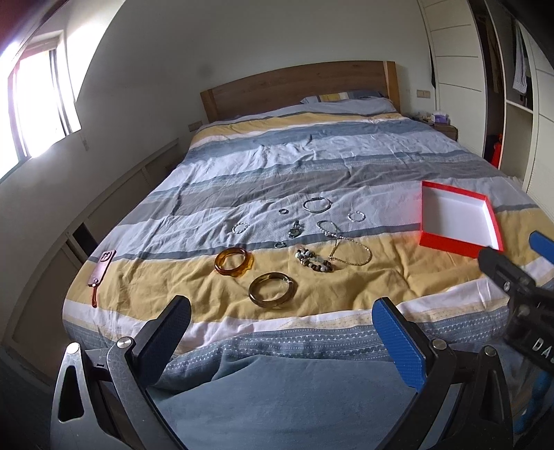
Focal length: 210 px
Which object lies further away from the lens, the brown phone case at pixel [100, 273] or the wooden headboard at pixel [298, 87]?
the wooden headboard
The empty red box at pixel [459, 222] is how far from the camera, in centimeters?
37.9 centimeters
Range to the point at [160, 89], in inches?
61.4 inches
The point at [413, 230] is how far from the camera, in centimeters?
40.3 centimeters
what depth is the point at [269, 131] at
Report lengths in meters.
1.352 meters
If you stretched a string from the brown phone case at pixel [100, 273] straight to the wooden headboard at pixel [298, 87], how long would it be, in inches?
77.0 inches
